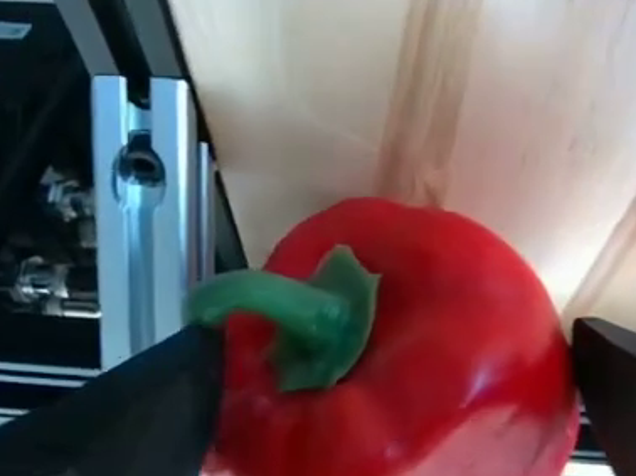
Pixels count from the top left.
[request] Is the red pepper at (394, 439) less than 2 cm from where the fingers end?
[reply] No
